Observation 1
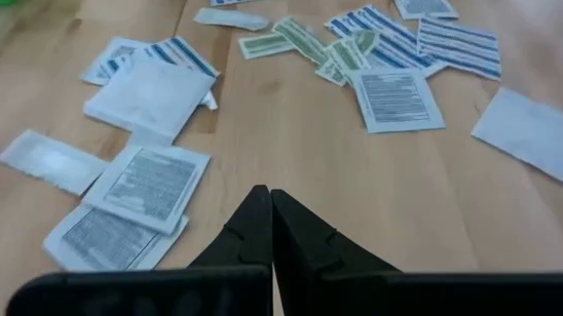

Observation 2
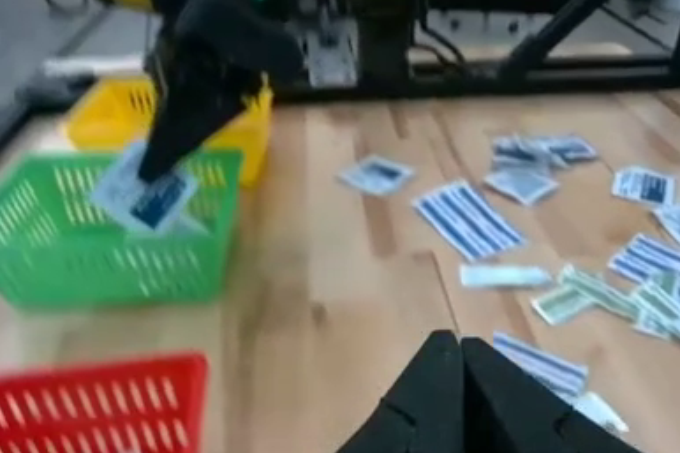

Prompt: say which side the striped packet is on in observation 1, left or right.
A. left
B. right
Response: B

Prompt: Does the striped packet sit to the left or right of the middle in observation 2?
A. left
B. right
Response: B

